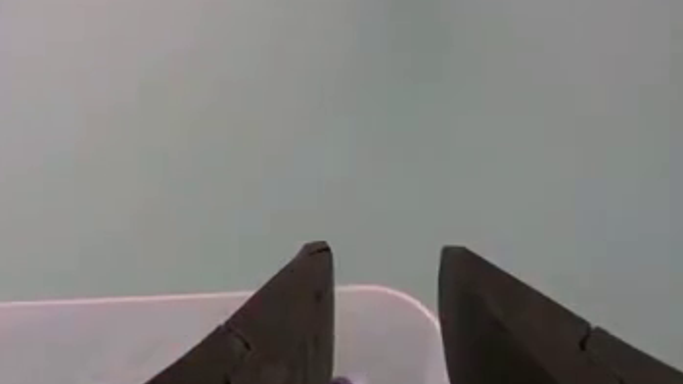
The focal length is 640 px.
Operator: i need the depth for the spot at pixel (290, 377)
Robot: around 0.063m
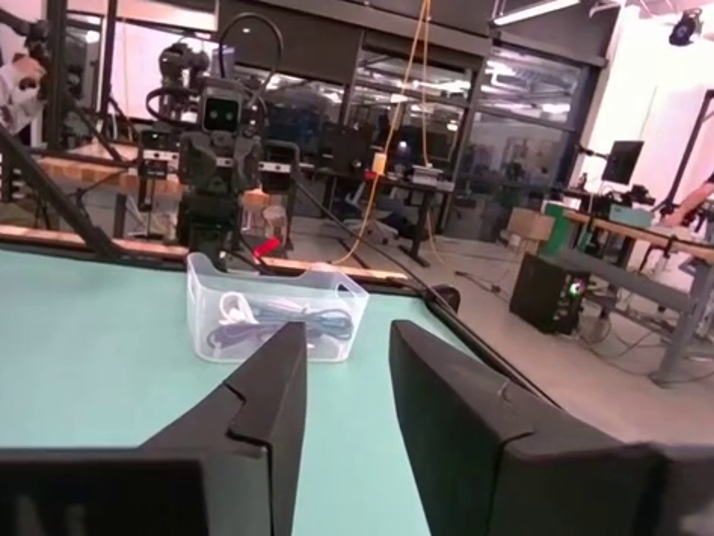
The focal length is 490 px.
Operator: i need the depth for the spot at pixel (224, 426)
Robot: around 0.061m
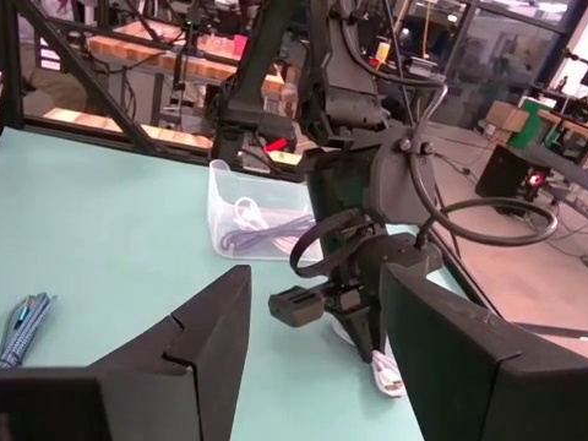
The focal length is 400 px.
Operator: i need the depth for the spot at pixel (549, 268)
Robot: around 2.606m
